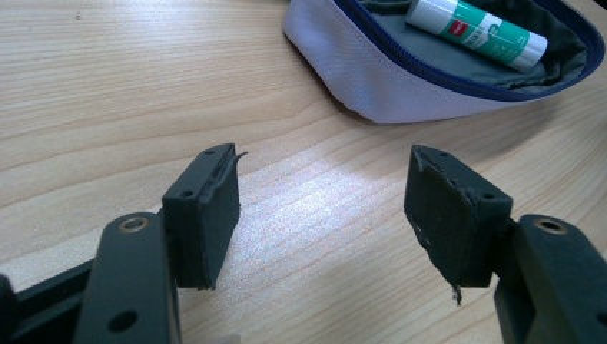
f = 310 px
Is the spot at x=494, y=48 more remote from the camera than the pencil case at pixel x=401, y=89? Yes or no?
Yes
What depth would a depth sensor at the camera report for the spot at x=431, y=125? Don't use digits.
Eighteen centimetres
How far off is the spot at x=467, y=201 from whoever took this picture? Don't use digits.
Seven centimetres
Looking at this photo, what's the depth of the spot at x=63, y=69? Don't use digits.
Thirteen centimetres
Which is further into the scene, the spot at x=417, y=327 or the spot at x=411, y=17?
The spot at x=411, y=17
